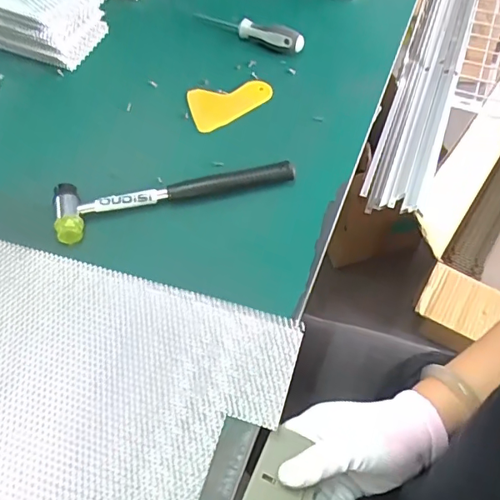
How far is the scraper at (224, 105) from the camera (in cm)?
58.8
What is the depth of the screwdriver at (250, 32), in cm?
64.4
